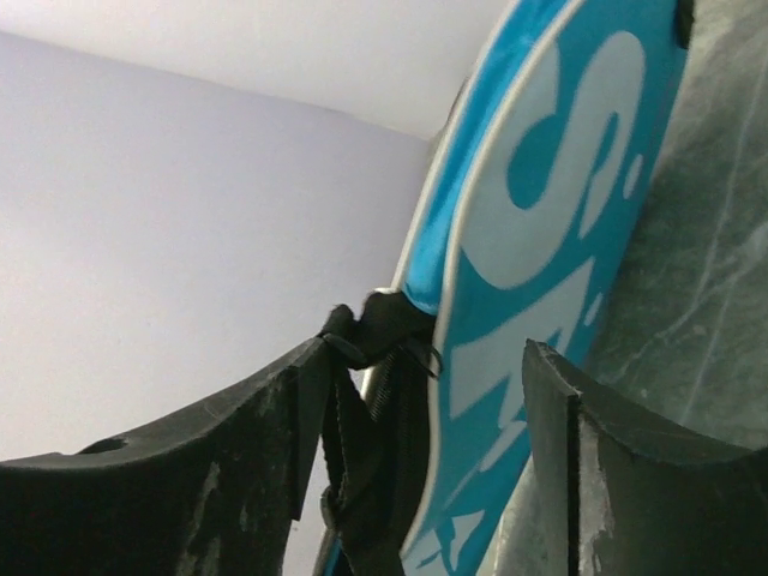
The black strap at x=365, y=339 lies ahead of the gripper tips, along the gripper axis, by 1.0 centimetres.
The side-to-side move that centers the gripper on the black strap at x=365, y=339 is 2.0 centimetres to the left.
